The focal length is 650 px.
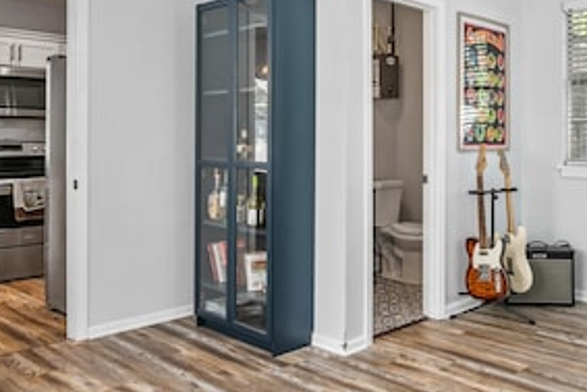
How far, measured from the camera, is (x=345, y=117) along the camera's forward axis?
3608 millimetres

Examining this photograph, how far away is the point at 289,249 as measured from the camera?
376cm

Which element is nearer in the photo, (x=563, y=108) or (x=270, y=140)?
(x=270, y=140)

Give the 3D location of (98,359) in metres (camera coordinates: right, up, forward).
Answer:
(-1.02, -0.87, 3.81)

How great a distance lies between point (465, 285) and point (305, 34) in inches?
78.7

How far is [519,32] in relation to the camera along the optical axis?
185 inches

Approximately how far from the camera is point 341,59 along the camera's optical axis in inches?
141

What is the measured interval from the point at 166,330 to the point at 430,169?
194 centimetres

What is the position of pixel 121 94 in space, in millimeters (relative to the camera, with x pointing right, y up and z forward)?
(-1024, 633, 4194)

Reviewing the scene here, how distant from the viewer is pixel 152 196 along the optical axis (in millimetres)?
4378

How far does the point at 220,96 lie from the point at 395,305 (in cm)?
191

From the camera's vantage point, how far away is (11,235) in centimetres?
590

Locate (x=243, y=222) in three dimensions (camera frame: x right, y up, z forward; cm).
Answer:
(-27, -15, 401)

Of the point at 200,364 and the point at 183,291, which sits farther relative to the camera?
the point at 183,291

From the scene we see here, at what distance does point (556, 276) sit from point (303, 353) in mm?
1872

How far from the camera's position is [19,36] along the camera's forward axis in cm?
583

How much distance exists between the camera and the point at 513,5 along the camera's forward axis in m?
4.61

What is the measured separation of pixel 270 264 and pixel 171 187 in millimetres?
1090

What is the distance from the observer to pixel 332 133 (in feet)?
12.1

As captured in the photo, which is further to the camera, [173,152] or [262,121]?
[173,152]

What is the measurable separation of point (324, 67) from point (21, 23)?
3.35m
